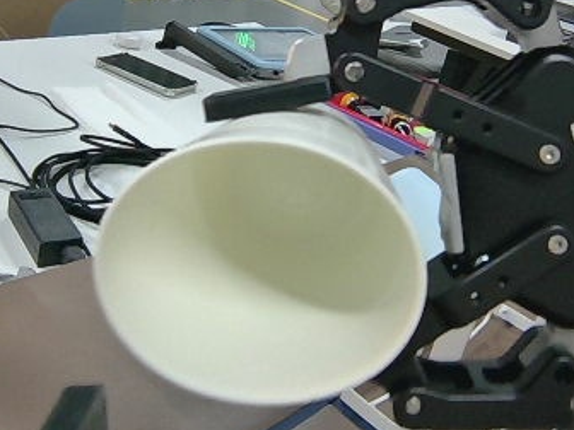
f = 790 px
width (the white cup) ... 7.9 cm
